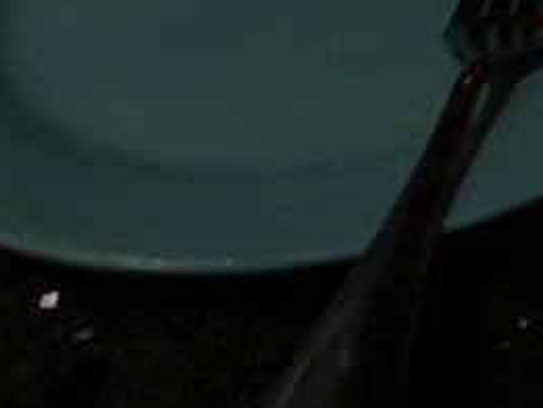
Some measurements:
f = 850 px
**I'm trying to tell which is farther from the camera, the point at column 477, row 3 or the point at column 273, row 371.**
the point at column 477, row 3

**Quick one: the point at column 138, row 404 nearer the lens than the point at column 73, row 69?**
yes

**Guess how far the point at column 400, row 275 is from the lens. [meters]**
0.119 m

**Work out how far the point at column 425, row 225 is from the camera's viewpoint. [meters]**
0.123 m

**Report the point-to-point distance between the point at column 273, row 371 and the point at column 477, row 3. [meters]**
0.097 m

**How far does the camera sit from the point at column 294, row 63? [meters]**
0.183 m

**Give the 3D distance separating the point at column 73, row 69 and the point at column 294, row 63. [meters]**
0.052 m

